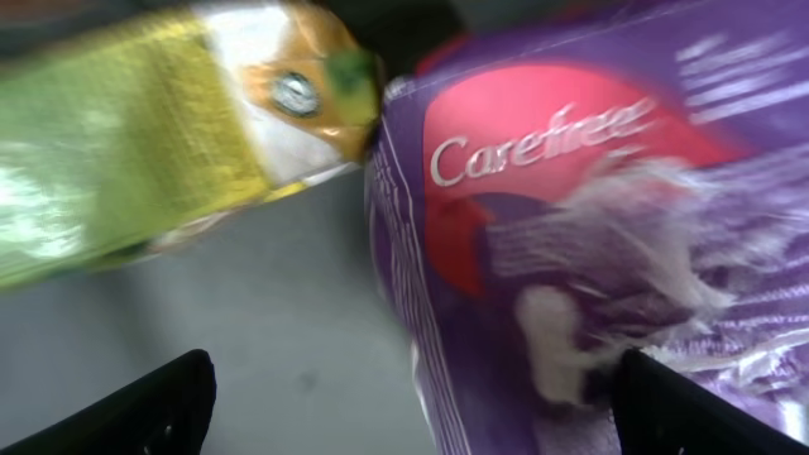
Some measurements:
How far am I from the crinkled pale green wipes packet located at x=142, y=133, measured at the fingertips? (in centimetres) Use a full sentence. The gap between the jaw tips and the crinkled pale green wipes packet located at x=142, y=133 is about 7.5 cm.
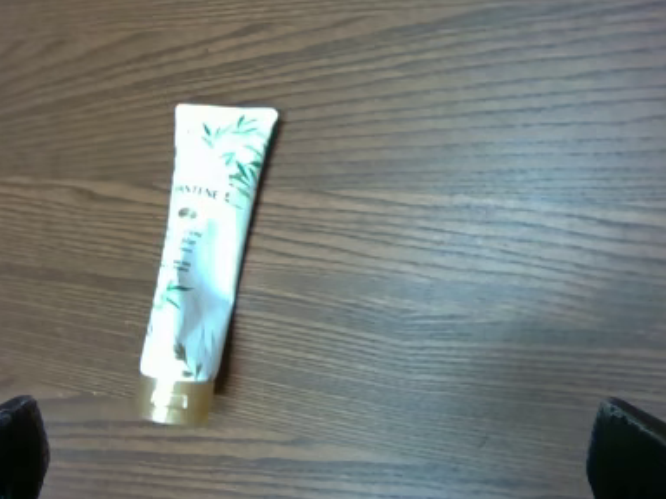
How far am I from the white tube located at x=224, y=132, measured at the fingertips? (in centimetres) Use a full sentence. The gap between the jaw tips and the white tube located at x=224, y=132 is about 30.9 cm.
